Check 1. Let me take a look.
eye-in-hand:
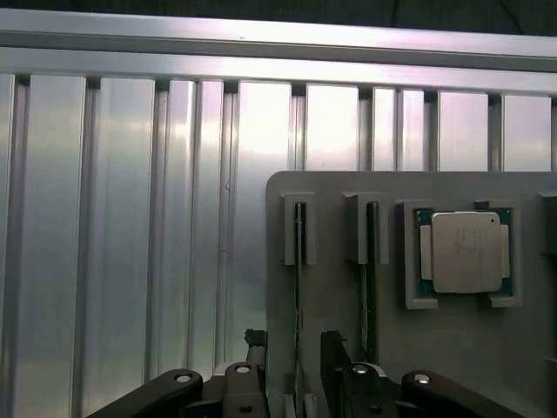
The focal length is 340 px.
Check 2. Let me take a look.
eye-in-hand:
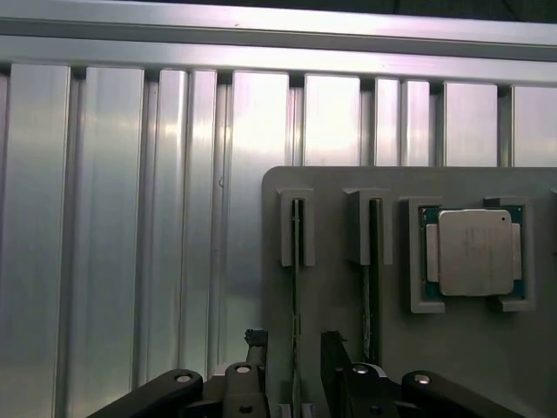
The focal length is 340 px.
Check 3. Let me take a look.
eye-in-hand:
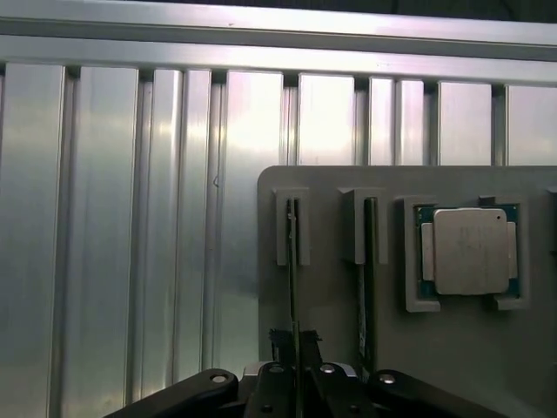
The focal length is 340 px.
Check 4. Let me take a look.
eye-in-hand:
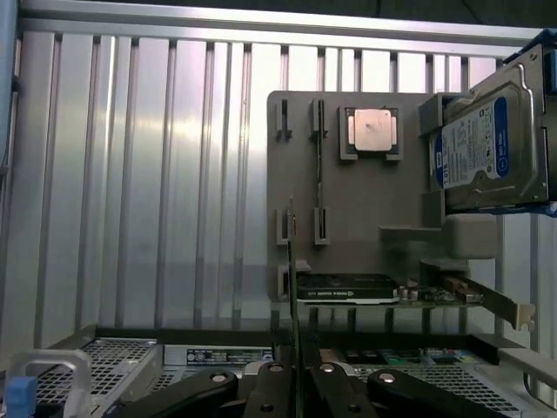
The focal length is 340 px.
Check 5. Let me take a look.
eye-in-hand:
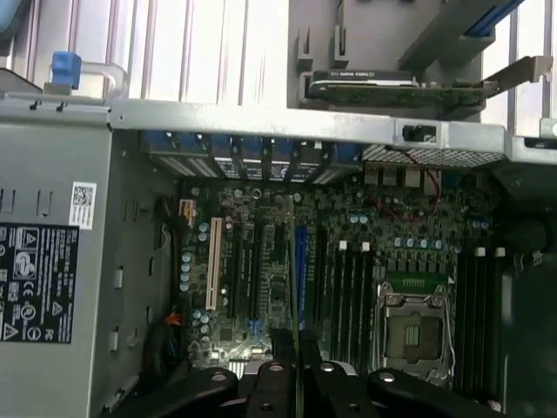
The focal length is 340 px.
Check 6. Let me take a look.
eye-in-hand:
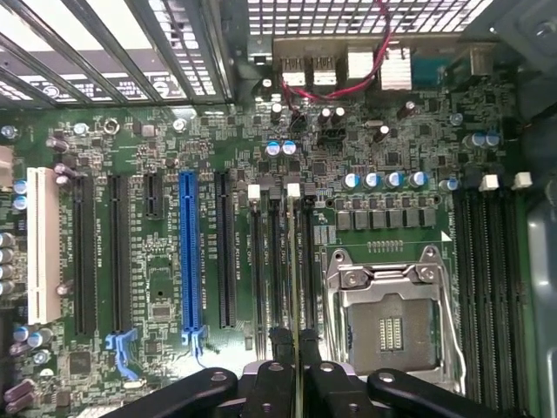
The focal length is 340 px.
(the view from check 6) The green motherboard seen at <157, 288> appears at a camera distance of 20.0 cm.
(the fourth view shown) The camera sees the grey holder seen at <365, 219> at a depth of 35.2 cm.
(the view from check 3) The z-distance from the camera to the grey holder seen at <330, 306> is 17.8 cm.
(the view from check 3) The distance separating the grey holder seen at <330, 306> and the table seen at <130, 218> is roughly 11.6 cm.
